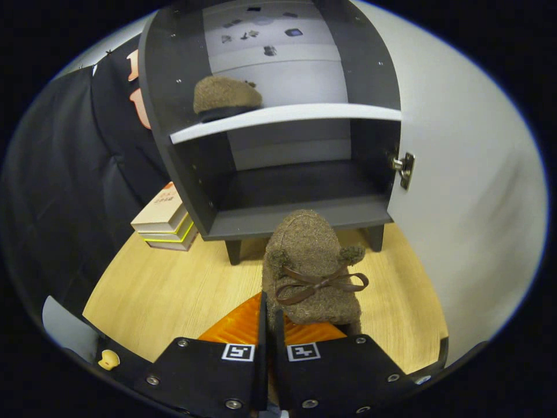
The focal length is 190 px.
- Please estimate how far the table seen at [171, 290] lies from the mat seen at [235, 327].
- 35.4 cm
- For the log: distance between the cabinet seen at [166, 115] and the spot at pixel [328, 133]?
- 42.5 cm
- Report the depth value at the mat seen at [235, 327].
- 8.6 cm
